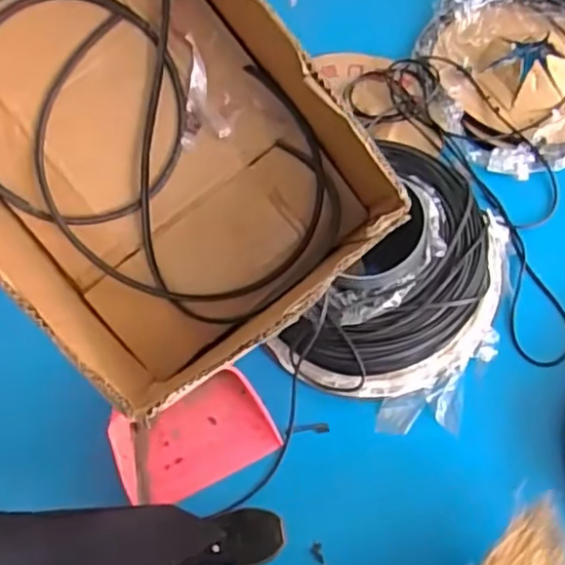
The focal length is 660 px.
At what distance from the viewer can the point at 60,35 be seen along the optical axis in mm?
590

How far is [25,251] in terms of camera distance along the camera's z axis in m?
0.609

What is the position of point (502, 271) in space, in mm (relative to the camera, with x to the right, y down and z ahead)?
(402, -20, 1180)

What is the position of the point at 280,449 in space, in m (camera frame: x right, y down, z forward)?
(-0.002, 0.291, 1.149)

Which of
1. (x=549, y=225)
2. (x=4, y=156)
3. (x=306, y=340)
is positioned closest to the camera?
(x=4, y=156)

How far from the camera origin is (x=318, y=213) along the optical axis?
603mm

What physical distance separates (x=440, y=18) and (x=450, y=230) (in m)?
0.607

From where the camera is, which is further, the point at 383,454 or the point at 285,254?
the point at 383,454

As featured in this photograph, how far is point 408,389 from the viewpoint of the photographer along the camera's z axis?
1.129m

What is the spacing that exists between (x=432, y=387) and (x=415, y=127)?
0.535m

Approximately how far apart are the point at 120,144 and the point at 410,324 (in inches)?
23.48

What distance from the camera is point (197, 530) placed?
1.014 meters

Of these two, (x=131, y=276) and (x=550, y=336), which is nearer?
(x=131, y=276)

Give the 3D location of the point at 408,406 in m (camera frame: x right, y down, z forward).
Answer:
(0.218, 0.215, 1.128)

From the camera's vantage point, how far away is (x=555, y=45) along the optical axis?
1.328 meters

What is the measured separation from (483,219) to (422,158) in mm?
156

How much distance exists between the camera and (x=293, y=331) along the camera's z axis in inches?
42.11

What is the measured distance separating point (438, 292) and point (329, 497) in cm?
39.0

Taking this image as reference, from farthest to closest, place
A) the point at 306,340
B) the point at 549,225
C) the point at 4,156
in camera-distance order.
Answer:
the point at 549,225 → the point at 306,340 → the point at 4,156

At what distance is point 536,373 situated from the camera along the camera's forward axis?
1.106 meters

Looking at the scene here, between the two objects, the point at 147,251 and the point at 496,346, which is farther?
the point at 496,346

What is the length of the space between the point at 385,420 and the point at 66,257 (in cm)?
69.1

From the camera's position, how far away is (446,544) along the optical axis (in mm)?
1023
